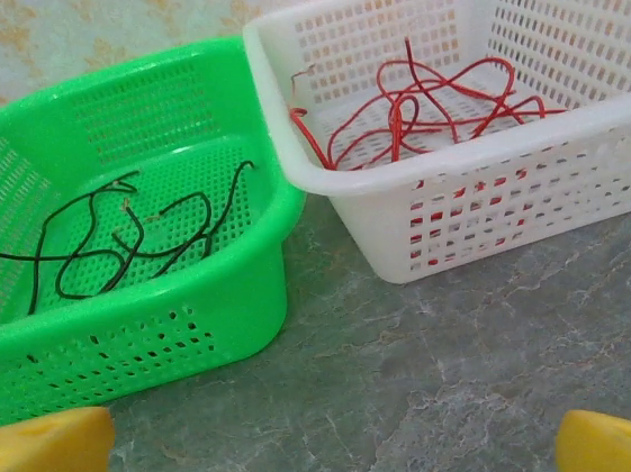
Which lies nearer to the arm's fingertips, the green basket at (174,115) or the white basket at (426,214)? The white basket
